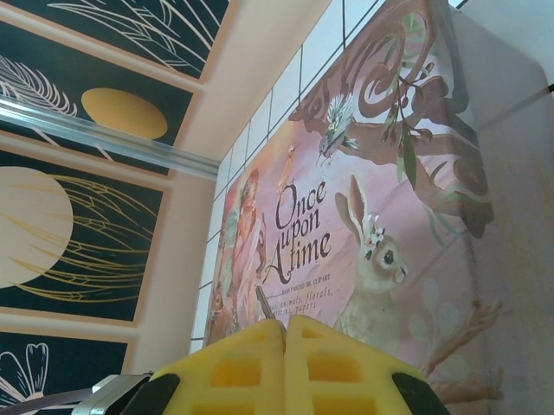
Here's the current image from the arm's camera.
Camera-to-pixel (402, 187) range in m? Format: JSON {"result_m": 0.115}
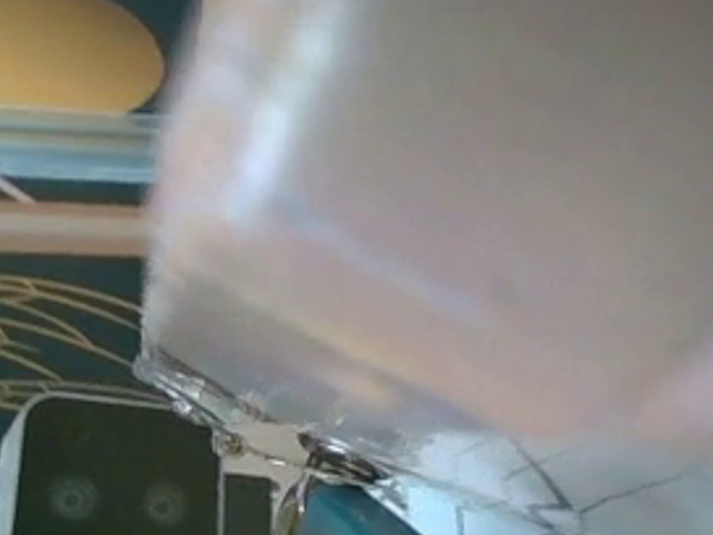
Camera-to-pixel (72, 494) range in m? Format: JSON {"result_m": 0.204}
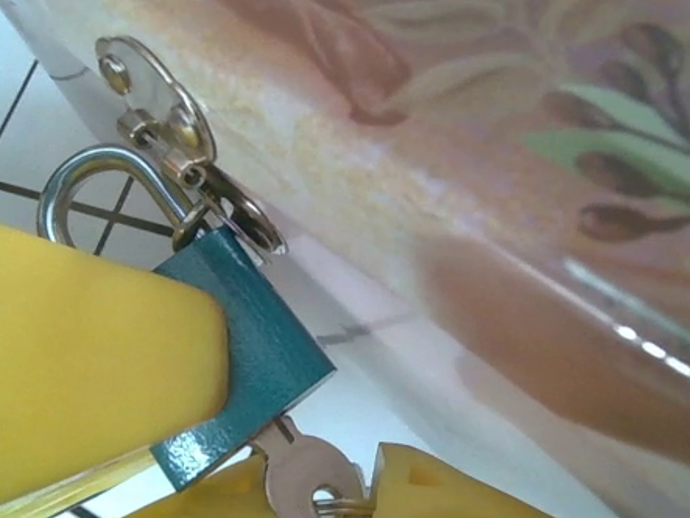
Camera-to-pixel (31, 344) range in m? Format: JSON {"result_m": 0.061}
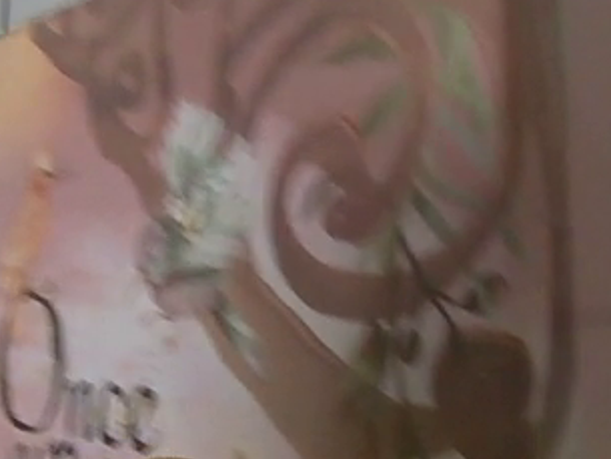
Camera-to-pixel (585, 45) range in m? Format: JSON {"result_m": 0.102}
